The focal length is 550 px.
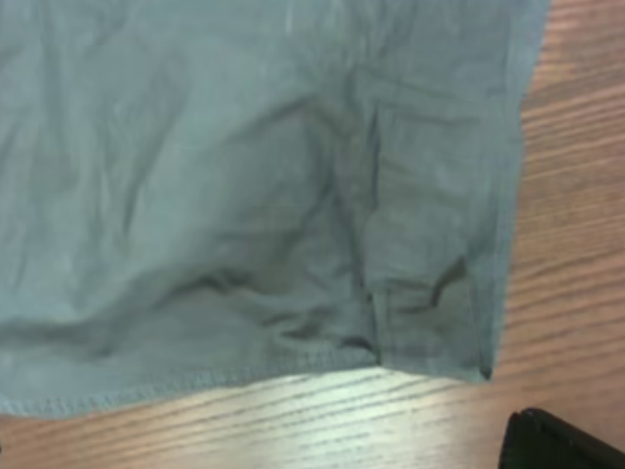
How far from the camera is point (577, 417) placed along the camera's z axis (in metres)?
0.325

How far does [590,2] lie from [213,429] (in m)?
0.301

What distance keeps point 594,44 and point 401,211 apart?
0.119 m

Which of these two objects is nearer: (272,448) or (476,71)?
(476,71)

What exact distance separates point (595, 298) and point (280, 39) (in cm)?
21.5

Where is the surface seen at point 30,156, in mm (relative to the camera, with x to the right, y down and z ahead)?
(-154, -43, 281)

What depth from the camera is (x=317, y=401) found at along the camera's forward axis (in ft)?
1.050

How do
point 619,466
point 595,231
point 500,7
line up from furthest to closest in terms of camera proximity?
point 595,231
point 500,7
point 619,466

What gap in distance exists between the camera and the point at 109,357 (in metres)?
0.288

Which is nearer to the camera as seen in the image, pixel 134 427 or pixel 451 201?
pixel 451 201

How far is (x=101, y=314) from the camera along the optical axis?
11.43 inches

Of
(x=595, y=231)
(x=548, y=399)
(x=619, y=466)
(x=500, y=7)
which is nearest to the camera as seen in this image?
(x=619, y=466)

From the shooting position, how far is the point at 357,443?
32.7cm

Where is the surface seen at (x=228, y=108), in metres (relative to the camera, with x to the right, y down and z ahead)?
(-0.044, -0.065, 0.278)

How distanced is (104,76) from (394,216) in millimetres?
168

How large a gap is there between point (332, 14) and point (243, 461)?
0.852 feet

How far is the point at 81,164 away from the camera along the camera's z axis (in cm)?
28.3

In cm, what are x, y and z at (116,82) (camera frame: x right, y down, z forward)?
(-10.2, -7.9, 27.3)

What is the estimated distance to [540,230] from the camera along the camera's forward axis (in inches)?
11.73

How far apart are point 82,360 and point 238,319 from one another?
0.089 metres

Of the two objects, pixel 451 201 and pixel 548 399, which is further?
pixel 548 399

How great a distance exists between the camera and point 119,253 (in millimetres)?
293

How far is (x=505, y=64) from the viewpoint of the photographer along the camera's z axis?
10.90 inches
